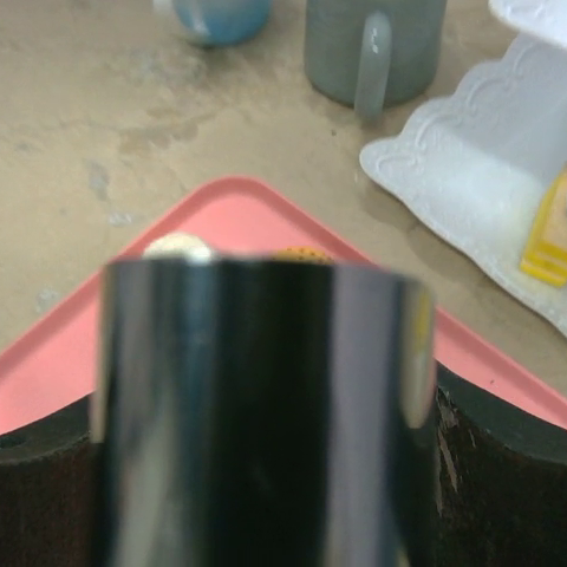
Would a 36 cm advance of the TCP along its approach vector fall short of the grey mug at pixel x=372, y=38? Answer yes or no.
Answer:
No.
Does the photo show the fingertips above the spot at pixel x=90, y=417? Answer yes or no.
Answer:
Yes.
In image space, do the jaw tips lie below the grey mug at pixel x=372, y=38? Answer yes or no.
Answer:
Yes.
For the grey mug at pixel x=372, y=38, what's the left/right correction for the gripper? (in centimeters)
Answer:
right 4.6
